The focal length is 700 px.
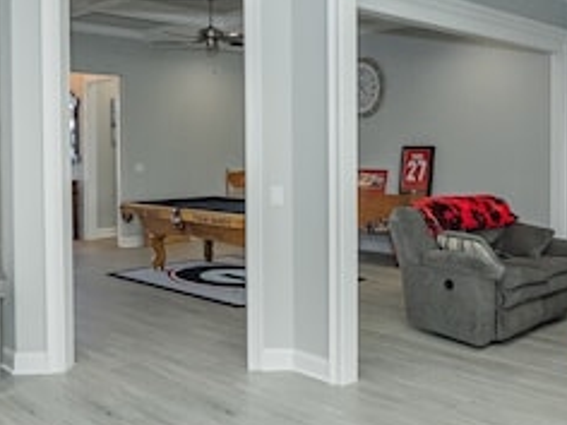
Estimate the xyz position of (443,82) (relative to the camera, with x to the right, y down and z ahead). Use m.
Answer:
(1.88, -1.53, 7.95)

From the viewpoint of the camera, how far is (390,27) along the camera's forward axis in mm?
7894

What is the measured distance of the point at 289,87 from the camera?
4.19 metres

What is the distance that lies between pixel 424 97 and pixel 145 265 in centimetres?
376

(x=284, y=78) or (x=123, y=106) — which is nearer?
(x=284, y=78)

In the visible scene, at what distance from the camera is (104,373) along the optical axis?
14.5ft

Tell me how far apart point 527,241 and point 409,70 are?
333 cm

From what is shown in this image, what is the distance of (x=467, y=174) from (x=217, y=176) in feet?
13.1

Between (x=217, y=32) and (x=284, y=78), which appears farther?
(x=217, y=32)

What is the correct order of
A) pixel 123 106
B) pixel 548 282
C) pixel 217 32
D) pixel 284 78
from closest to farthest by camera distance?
pixel 284 78, pixel 548 282, pixel 217 32, pixel 123 106

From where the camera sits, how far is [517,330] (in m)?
4.81

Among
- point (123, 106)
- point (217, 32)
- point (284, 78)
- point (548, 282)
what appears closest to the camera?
point (284, 78)

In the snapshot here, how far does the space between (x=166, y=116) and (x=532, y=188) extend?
5137 mm

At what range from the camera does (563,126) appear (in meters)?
6.63

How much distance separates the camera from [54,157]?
14.2 feet

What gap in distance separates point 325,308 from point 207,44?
3.78 meters

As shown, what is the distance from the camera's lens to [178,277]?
730cm

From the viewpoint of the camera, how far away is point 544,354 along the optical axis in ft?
14.8

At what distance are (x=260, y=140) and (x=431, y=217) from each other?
201 cm

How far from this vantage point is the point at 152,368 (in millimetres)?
4478

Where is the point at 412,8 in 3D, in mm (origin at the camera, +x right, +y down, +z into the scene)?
(910, -1436, 4752)

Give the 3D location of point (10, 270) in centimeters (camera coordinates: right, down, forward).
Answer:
(-160, 33, 443)

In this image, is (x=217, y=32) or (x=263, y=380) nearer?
(x=263, y=380)
